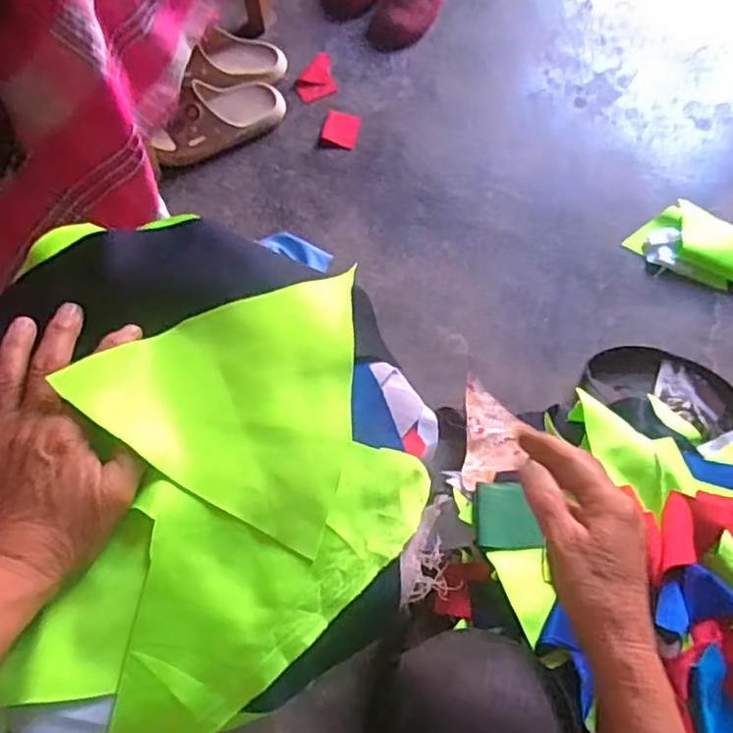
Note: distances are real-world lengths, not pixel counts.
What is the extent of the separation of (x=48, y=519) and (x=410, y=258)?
68.1 centimetres

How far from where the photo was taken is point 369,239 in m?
0.95

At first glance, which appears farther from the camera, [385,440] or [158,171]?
[158,171]

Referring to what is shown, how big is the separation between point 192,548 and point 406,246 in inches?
26.17

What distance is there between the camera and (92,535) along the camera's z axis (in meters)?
0.35

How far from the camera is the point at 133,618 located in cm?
36.1

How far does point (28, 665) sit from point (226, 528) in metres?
0.12

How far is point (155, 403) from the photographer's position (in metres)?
0.39

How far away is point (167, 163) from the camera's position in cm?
94.7

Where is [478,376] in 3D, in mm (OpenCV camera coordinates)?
(149, 14, 887)

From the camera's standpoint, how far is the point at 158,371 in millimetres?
394

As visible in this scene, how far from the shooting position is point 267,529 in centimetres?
37.6

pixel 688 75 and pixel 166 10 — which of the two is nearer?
pixel 166 10

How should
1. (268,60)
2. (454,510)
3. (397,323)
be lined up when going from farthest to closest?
(268,60), (397,323), (454,510)

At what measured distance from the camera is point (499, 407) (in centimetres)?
86.3

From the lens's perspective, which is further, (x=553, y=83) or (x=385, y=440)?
(x=553, y=83)

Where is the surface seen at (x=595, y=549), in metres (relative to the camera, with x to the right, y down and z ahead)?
(0.129, 0.103, 0.371)

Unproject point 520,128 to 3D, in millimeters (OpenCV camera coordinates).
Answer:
(240, -372, 1035)

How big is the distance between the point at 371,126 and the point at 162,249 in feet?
2.18

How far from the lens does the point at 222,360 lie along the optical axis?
1.335 feet

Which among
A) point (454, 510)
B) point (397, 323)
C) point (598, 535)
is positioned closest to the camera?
point (598, 535)

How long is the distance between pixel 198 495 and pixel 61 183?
0.40m

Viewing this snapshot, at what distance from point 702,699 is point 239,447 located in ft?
1.74
